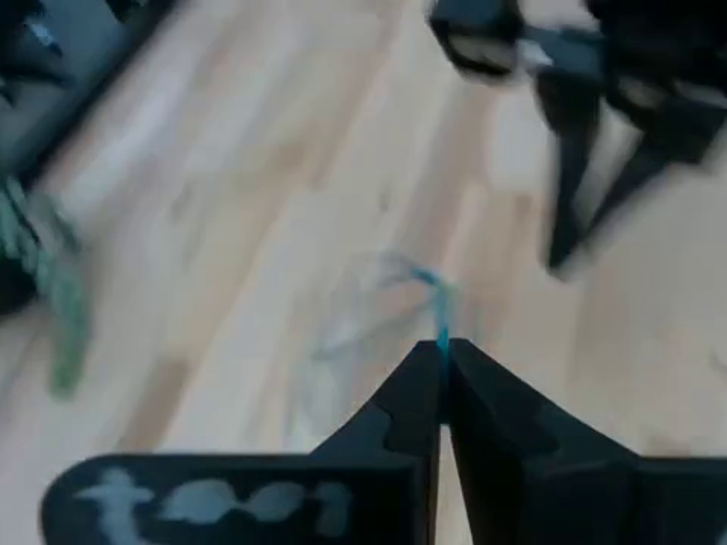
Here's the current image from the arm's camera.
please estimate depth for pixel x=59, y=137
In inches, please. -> 17.8
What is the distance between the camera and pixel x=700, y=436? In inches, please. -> 9.4
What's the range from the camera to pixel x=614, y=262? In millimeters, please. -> 296
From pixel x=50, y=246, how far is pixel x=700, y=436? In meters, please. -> 0.448
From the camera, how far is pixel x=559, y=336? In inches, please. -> 11.1
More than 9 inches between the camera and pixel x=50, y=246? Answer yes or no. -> yes
